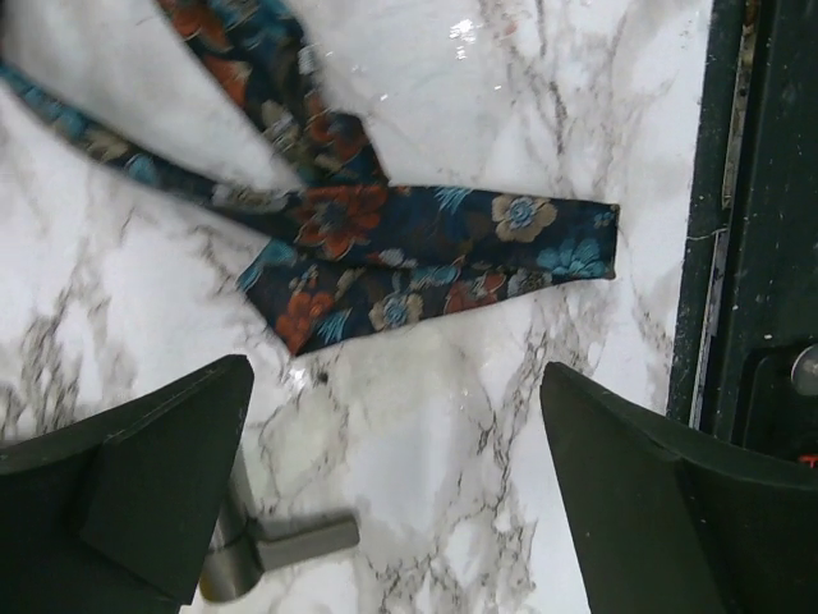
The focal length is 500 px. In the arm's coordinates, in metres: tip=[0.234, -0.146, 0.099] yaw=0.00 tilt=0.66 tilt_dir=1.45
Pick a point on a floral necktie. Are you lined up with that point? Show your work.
Floral necktie: at (364, 256)
Going straight down, the gripper lands at: (382, 317)
Gap right in the picture ≈ -0.007 m
Gap up in the picture ≈ 0.029 m
Picture right, in the arm's axes = (cos(yaw), sin(yaw)) = (cos(0.00), sin(0.00)) = (1.000, 0.000)
Picture up, in the arm's axes = (-sin(yaw), cos(yaw)) = (0.000, 1.000)
Move = gap right · picture right + gap up · picture up = -0.007 · (1.000, 0.000) + 0.029 · (0.000, 1.000) = (-0.007, 0.029) m
Target = tip + move = (0.234, -0.146) + (-0.007, 0.029) = (0.227, -0.117) m
Length of the move = √((-0.007)² + 0.029²) = 0.030 m
Lined up (within 0.02 m)? 0.030 ≥ 0.02, so no
